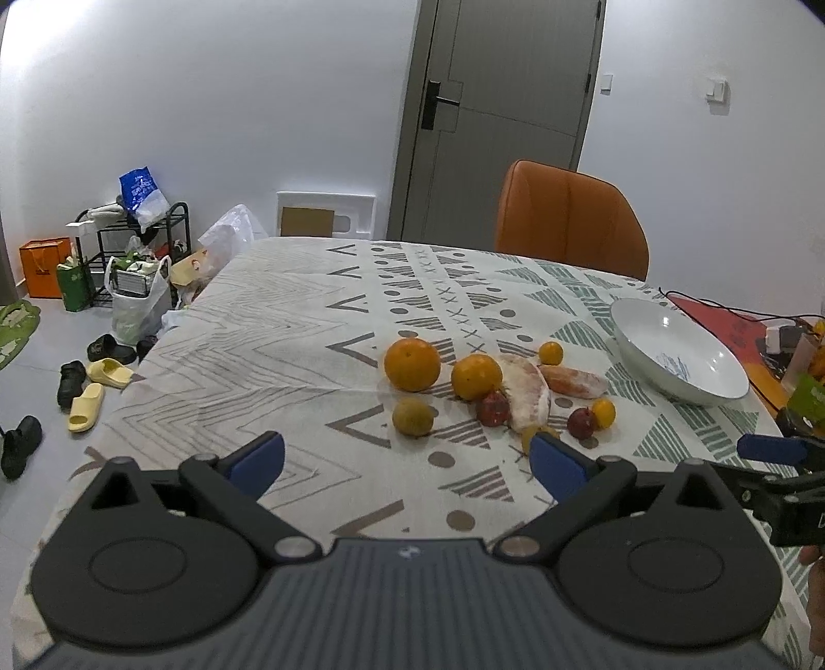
how wide is the yellow-green fruit at (411, 415), more than 2 inches? Write 1 for yes and 0 for no.
Answer: 0
Work out how far the black rack at (179, 213) is from the camera's viewpoint.
Answer: About 59.7 inches.
Estimate how far from the lens the white bowl at (663, 345) is.
Answer: That's 16.5 inches.
